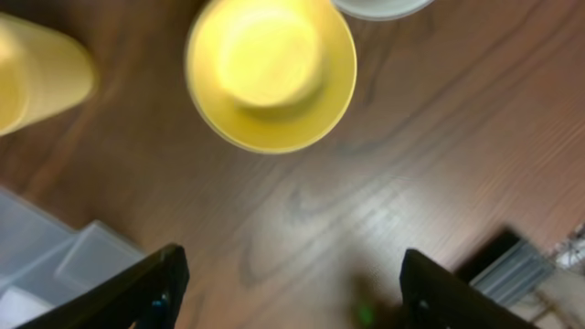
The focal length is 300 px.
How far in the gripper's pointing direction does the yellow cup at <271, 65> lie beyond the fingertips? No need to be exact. 19 cm.
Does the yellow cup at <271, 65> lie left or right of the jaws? Left.
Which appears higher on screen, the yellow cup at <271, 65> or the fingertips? The yellow cup at <271, 65>.
